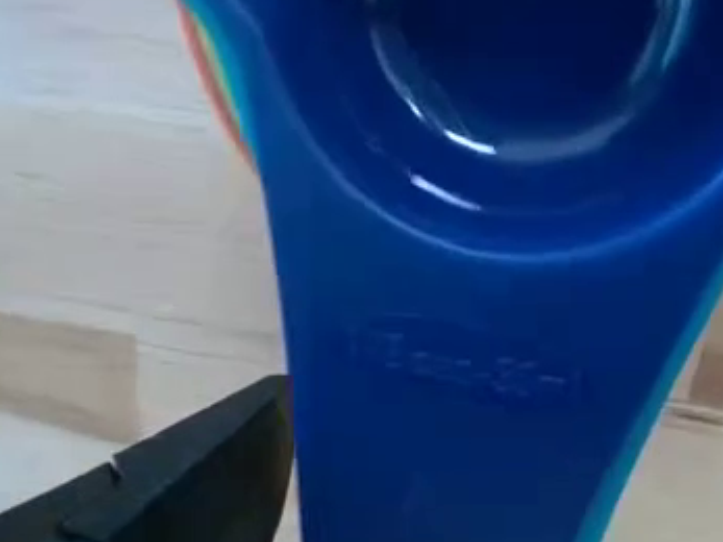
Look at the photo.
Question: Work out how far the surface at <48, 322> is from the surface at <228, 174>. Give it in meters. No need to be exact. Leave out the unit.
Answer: 0.06

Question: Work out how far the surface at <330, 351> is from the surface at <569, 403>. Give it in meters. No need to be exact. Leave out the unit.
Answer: 0.03

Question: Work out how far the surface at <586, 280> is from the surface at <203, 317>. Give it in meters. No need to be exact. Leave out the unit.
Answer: 0.11

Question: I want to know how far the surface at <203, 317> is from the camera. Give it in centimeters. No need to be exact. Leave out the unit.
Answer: 16

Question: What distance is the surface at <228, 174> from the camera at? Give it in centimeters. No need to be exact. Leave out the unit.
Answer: 15

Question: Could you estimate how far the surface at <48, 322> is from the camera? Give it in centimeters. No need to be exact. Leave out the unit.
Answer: 17

